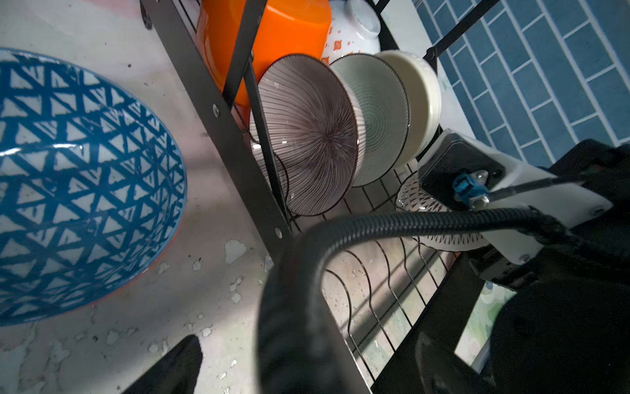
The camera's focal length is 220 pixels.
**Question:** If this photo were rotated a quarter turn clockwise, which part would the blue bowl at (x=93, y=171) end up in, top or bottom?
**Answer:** top

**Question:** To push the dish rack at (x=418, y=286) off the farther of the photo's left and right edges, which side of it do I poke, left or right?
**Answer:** right

